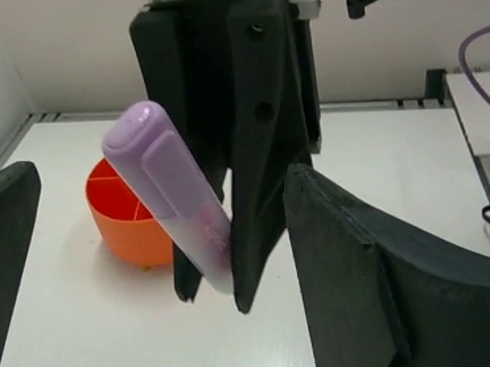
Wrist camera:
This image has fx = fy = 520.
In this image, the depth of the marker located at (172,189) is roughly 6.7 in.
